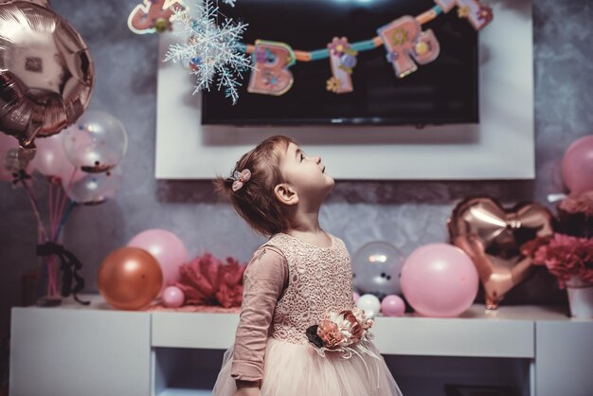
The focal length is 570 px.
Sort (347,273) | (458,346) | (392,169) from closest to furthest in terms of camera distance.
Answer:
(347,273) → (458,346) → (392,169)

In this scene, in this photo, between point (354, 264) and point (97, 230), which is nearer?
point (354, 264)

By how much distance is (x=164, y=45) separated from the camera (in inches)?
99.0

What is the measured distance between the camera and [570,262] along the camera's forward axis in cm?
202

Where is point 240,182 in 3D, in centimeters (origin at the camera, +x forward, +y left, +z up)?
(147, 15, 4)

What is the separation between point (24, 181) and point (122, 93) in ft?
2.06

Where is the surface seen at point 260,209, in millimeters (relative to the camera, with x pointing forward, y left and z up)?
(1498, 94, -31)

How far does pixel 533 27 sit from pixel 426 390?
162cm

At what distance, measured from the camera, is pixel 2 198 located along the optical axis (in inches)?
107

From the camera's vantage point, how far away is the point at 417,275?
6.70 ft

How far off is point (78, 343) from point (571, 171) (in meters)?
2.03

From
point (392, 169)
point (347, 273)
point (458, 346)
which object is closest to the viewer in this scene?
point (347, 273)

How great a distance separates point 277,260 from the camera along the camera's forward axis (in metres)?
1.40

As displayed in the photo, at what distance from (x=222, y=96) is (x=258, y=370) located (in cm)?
132

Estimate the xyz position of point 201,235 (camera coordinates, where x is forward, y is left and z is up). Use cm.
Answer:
(260, 44, -17)

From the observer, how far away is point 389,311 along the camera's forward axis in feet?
6.89

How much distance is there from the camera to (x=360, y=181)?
253 cm

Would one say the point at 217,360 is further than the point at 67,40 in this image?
Yes

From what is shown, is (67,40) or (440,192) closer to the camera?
(67,40)

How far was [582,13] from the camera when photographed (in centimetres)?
246

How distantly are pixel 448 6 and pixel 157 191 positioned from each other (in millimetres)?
1498

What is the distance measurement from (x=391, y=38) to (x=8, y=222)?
1.96m

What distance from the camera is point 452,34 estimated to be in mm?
2307
